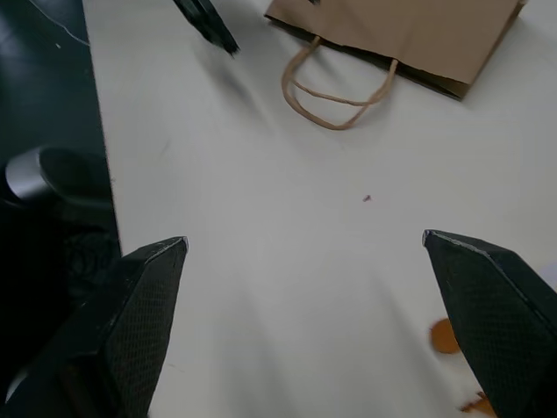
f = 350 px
[request] How far from the camera would you say the bag @ (410, 34) is in m?
[reply] 0.278 m
[request] How far away from the viewer does the point at (303, 390) sit in m?
[reply] 0.173 m
[request] Please compare the point at (63, 198) and the point at (362, 18) and say which is nearer to the camera.
[reply] the point at (362, 18)
[request] Can you measure the point at (63, 198) to the point at (303, 390) in m?
[reply] 0.371 m
[request] What distance separates the bag @ (410, 34) from the point at (490, 25) in m?
[reply] 0.057 m
